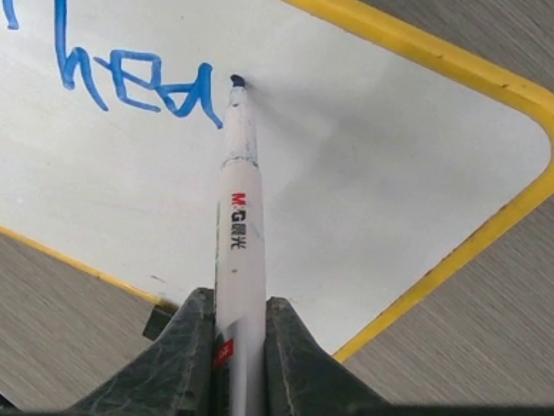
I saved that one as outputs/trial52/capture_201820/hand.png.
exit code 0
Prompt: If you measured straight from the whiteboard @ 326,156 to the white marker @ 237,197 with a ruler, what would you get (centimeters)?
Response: About 5.7 centimeters.

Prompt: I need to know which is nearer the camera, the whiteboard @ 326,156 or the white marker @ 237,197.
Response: The white marker.

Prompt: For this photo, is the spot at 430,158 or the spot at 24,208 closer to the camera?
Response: The spot at 430,158.

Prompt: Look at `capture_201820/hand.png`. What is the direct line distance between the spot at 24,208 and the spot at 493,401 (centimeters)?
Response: About 26.6 centimeters.

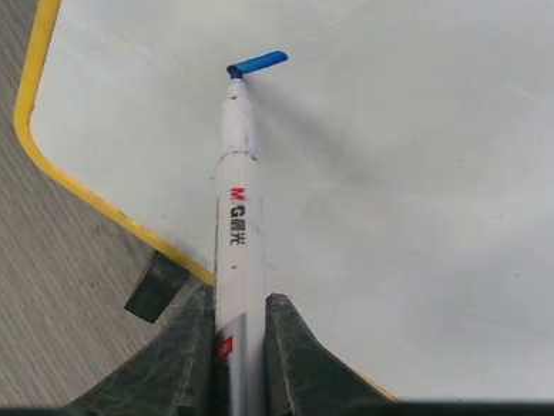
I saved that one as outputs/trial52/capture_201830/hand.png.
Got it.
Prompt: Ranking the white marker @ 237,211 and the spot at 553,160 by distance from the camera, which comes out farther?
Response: The spot at 553,160.

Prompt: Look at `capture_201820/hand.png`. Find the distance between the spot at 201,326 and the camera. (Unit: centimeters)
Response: About 11.6 centimeters.

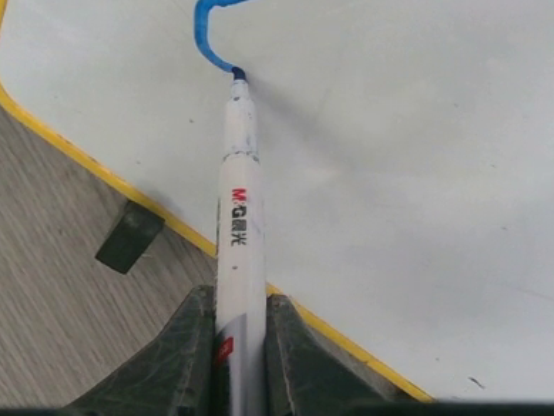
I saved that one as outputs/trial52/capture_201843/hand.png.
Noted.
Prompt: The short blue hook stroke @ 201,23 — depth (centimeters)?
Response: About 16.1 centimeters.

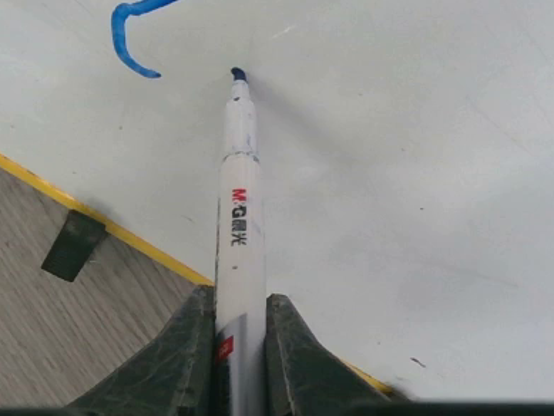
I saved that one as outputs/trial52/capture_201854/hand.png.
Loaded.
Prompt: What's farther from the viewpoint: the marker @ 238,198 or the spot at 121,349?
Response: The spot at 121,349.

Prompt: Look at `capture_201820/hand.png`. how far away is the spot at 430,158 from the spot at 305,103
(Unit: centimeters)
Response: About 3.7 centimeters.

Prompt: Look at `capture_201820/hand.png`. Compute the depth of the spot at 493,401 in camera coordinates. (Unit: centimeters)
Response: About 34.0 centimeters.

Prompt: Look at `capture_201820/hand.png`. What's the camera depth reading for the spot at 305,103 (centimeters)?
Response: About 16.9 centimeters.

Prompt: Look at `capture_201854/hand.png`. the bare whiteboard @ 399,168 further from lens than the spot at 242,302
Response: Yes.

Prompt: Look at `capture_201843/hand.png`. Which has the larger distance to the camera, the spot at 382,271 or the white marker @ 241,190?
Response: The spot at 382,271.

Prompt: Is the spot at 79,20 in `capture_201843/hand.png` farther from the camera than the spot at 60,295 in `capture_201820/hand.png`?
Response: No.

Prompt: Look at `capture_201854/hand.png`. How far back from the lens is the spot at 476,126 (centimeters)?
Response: About 16.3 centimeters.

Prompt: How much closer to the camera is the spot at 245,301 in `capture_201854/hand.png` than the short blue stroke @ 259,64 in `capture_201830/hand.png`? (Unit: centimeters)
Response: 4.5 centimeters.

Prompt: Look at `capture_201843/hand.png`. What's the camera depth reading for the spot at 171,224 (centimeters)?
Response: About 22.0 centimeters.

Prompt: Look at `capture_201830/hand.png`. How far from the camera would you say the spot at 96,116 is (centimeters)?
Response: About 19.2 centimeters.

